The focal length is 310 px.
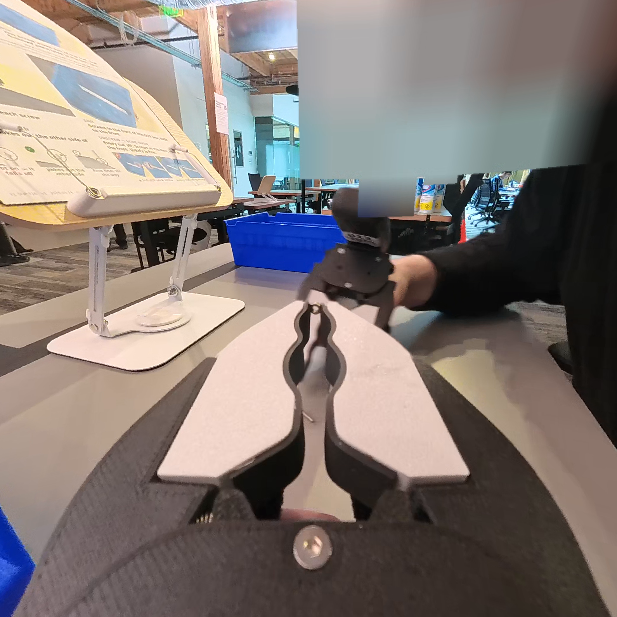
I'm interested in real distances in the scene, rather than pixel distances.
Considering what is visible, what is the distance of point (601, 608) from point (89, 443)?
306 mm

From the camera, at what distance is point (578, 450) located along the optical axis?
9.40 inches

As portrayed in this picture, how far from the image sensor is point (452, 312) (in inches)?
19.18

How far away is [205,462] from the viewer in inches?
2.51

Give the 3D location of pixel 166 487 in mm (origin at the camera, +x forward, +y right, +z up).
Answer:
(59, -28, -35)

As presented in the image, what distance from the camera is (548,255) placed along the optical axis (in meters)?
0.388

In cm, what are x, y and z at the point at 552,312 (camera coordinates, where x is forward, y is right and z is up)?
(50.8, 40.3, -1.0)

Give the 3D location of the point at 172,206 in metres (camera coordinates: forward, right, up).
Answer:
(0.391, -0.164, 0.121)

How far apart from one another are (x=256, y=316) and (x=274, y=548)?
445 mm

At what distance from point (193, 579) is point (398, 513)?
35 millimetres

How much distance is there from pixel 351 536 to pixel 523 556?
0.094ft

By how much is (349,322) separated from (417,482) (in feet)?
0.196

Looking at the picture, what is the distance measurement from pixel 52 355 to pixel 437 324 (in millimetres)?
506

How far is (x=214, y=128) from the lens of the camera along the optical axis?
14.434ft

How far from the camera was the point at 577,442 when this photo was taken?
247 mm

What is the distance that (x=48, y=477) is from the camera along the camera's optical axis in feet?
0.714

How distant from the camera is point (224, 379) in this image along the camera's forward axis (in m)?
0.086

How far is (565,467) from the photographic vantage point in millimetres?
223
